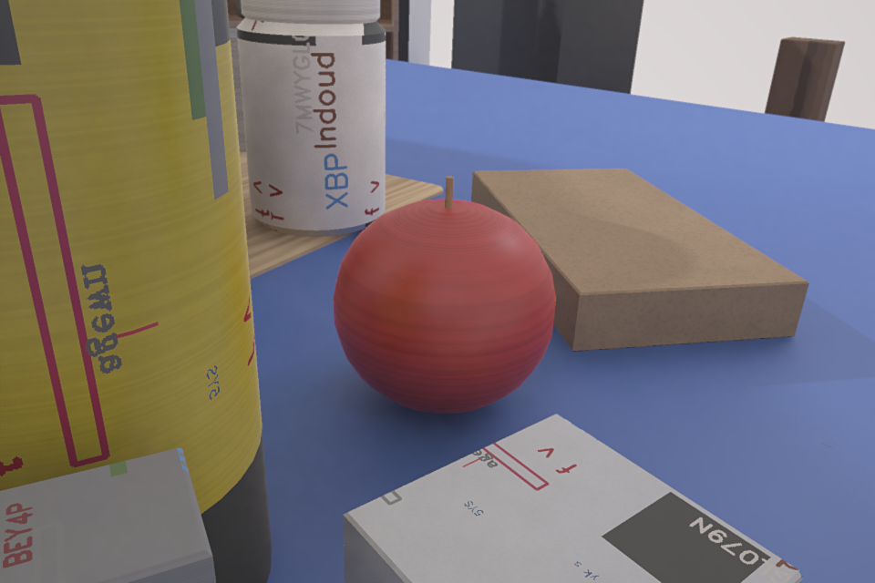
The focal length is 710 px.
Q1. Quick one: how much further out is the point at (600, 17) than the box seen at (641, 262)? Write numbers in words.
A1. two thousand three hundred four millimetres

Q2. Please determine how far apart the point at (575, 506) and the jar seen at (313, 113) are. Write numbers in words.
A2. two hundred fifty-nine millimetres

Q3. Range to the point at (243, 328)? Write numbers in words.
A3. one hundred forty-eight millimetres

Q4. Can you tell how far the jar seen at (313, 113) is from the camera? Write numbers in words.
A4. three hundred sixty-three millimetres

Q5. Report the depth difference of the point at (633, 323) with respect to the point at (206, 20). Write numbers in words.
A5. one hundred seventy-two millimetres

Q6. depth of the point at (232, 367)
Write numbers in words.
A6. one hundred forty-four millimetres

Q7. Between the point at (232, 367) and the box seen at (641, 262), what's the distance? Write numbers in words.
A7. two hundred fifteen millimetres

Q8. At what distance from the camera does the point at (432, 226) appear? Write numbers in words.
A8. two hundred twenty-two millimetres

